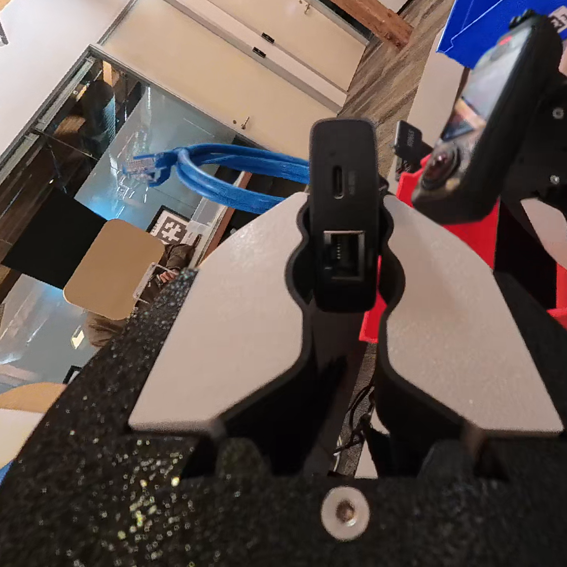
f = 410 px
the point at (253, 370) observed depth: 0.075 m.
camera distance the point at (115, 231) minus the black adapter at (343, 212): 1.525 m.
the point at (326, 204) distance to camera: 0.107 m.
